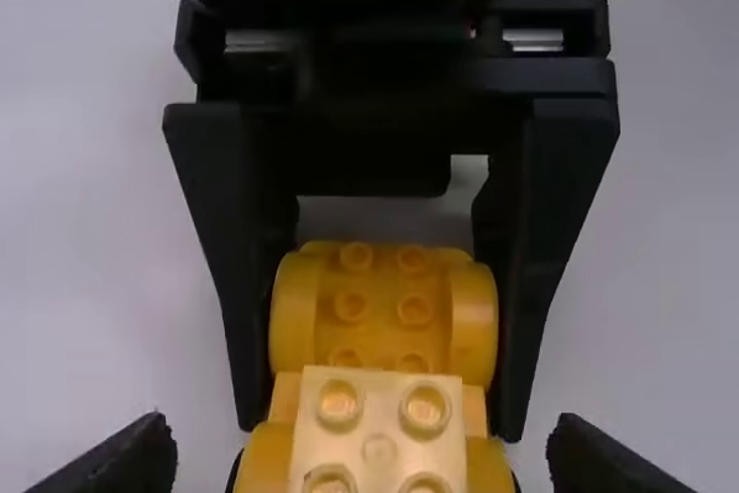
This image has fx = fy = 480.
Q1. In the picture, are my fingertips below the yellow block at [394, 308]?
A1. Yes.

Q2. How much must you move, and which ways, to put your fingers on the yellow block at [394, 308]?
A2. 9 mm to the right, 14 mm up and 27 mm forward in the hand's frame.

